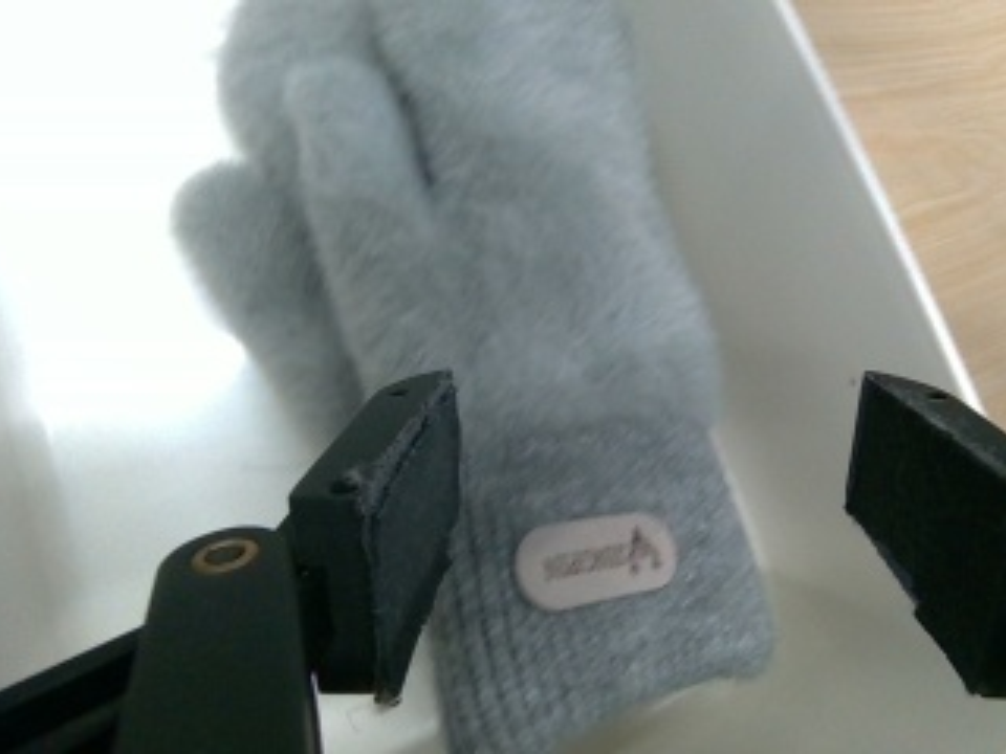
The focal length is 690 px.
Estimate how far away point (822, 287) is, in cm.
18.0
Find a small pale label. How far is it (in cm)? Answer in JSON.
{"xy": [589, 560], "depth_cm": 13.6}
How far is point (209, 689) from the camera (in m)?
0.05
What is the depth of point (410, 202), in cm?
15.5
